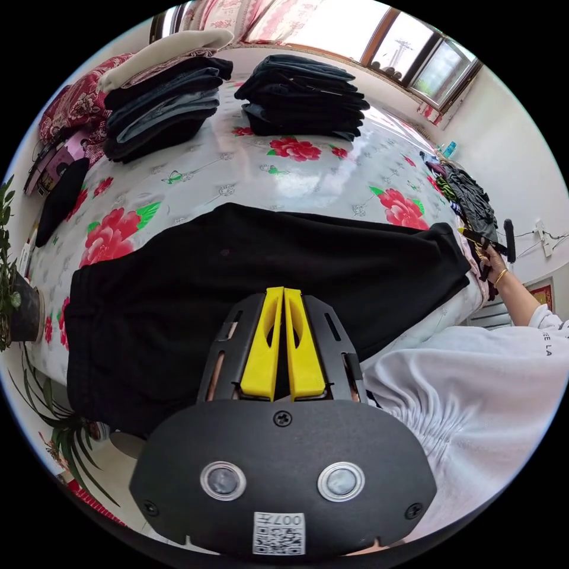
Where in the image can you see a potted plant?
(18, 296)

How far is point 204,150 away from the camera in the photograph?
1.096ft

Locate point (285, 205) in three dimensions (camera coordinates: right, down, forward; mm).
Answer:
(-1, -171, 321)

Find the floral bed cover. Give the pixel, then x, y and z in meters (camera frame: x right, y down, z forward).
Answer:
[296,178], at (0.026, -0.266, 0.350)

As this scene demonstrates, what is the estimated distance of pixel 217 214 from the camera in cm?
24.8

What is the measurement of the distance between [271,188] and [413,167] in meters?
0.779

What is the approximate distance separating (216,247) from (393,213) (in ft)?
1.491

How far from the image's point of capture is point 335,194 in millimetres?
355

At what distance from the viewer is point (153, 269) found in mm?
209

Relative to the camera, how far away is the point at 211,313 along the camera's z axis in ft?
0.704

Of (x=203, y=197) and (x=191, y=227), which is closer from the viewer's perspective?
(x=191, y=227)

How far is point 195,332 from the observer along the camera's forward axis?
0.203 metres

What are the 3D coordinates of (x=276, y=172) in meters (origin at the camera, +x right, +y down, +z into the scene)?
(-0.023, -0.281, 0.345)

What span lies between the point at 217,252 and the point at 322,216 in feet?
0.671

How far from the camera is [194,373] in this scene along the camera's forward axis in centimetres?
18.3

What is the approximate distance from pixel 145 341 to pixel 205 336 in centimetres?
10.0

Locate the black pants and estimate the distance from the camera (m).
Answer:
(237, 278), 0.231 m

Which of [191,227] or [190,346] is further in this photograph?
[191,227]

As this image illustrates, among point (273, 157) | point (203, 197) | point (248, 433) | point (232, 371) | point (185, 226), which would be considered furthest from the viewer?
point (273, 157)

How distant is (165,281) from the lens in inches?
8.13
